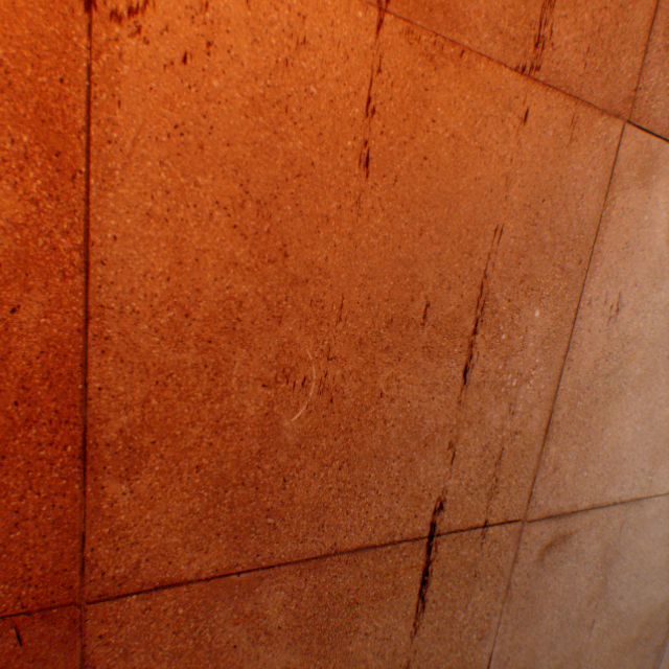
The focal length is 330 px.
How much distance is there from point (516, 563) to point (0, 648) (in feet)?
5.49

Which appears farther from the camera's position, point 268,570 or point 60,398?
point 268,570

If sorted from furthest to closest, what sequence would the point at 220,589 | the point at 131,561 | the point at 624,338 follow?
the point at 624,338 → the point at 220,589 → the point at 131,561

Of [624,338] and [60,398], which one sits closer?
[60,398]

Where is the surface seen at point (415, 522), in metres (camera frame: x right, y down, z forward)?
(0.28, 0.65, 1.15)

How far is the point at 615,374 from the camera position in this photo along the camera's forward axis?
1.36 metres

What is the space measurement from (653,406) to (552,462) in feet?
2.03

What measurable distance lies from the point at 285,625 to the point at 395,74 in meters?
1.60

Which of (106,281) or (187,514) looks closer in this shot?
(106,281)

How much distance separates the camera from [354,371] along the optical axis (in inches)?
37.5

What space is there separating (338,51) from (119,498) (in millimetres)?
1170

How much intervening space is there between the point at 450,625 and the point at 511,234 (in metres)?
1.50

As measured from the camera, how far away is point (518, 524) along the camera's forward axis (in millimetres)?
1347

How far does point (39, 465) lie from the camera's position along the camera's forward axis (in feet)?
2.41

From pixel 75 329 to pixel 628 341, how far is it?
185 cm

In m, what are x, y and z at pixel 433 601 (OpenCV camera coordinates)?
(0.37, 1.01, 1.26)

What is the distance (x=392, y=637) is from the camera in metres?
1.23

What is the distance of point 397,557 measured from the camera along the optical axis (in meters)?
1.16

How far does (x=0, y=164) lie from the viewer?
2.02ft

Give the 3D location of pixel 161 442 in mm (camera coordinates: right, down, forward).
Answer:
(-420, 262, 812)

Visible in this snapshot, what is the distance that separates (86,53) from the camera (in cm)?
63

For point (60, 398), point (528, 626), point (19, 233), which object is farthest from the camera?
point (528, 626)

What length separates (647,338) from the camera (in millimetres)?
1390
